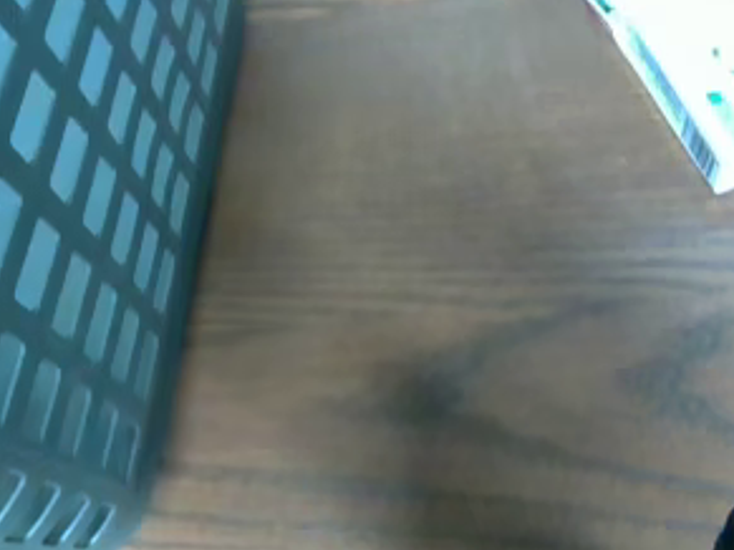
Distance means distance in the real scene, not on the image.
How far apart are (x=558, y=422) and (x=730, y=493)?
6.3cm

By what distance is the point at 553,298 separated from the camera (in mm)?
344

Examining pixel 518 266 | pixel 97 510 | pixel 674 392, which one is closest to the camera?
pixel 97 510

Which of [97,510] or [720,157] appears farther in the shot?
[720,157]

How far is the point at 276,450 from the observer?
340 millimetres

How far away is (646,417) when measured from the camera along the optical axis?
0.318 m

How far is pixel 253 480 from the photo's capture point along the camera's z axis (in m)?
0.336

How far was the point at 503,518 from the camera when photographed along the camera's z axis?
31.2cm

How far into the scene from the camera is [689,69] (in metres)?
0.350

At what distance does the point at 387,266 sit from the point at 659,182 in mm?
120

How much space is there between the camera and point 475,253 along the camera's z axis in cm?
35.9

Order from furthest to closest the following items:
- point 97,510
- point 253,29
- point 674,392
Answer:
point 253,29, point 674,392, point 97,510

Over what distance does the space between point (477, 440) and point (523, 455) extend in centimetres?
1.8

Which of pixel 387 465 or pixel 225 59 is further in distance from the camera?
pixel 225 59

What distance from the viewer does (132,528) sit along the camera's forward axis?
328 millimetres

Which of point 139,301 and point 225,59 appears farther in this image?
point 225,59

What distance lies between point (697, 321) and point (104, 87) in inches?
9.37

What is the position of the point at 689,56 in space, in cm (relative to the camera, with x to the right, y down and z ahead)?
(13.5, -9.2, 35.2)

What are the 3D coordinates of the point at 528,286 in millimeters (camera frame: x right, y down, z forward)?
(66, 5, 348)

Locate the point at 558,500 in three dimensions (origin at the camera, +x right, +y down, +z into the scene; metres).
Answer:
(0.070, 0.084, 0.311)

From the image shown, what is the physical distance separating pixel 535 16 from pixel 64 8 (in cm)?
24.6

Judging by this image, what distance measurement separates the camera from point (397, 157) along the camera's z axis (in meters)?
0.387

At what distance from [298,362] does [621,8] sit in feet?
0.698
